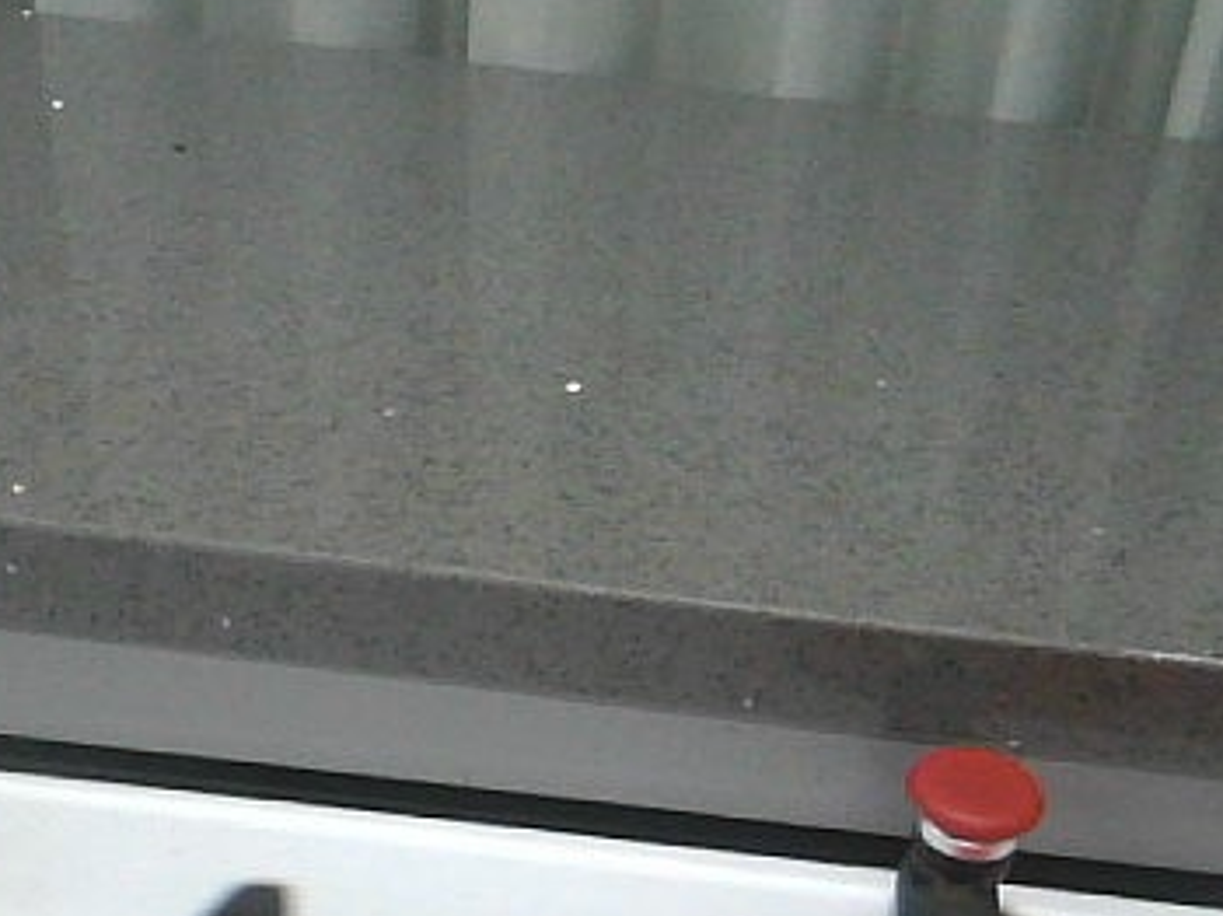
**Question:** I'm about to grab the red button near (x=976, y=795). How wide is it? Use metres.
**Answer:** 0.038

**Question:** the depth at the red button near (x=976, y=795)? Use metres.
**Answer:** 0.491

